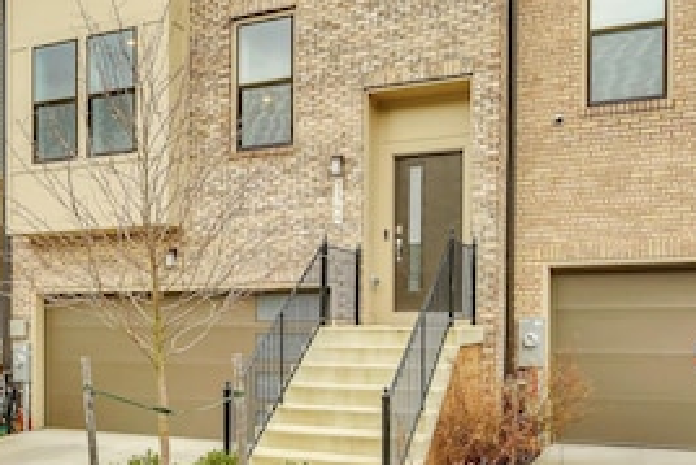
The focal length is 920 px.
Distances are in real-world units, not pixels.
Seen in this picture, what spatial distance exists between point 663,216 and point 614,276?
0.87 m

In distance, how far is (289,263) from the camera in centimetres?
1160

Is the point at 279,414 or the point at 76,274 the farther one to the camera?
the point at 76,274

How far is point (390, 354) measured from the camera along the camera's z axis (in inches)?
374

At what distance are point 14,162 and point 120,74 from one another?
2.38m

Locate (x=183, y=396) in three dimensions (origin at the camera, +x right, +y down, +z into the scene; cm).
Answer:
(-222, 219, 1219)

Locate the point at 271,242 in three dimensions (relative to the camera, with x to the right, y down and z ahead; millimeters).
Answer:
(-994, 129, 11690)

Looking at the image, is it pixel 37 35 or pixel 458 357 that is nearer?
pixel 458 357

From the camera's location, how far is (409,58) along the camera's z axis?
11.1m

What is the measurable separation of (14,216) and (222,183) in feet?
10.6

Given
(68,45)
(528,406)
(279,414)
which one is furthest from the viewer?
(68,45)

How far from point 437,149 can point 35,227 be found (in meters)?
5.59

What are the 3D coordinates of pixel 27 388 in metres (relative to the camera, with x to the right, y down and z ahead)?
(-4.63, 2.27, 12.82)

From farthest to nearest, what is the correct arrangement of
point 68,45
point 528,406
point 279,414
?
point 68,45 > point 528,406 > point 279,414

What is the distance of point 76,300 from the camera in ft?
41.0

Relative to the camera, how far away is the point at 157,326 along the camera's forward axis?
5733mm

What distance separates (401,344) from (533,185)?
265 cm

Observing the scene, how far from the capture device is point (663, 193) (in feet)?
34.4

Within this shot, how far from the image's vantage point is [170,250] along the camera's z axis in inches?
463

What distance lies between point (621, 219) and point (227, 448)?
539cm

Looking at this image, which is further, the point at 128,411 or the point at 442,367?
the point at 128,411

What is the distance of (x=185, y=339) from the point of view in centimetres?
1225

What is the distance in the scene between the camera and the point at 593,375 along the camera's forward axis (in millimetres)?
10903
